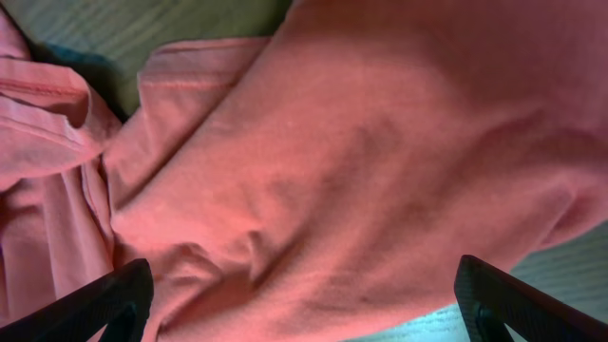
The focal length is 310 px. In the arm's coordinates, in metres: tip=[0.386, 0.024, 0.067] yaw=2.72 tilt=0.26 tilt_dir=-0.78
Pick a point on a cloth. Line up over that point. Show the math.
Cloth: at (361, 161)
Where the gripper would land: (334, 194)
Error right in the image ≈ 0.012 m
Error up in the image ≈ 0.016 m
Image right, in the arm's axes = (cos(yaw), sin(yaw)) = (cos(2.72), sin(2.72)) = (-0.912, 0.409)
Image up, in the arm's axes = (-sin(yaw), cos(yaw)) = (-0.409, -0.912)
Move = error right × image right + error up × image up = 0.012 × (-0.912, 0.409) + 0.016 × (-0.409, -0.912) = (-0.017, -0.010) m
New position = tip + move = (0.386, 0.024) + (-0.017, -0.010) = (0.369, 0.014) m
Length of the move = √((-0.017)² + (-0.010)²) = 0.01972 m
Lined up already (within 0.02 m)? 0.01972 < 0.02, so yes
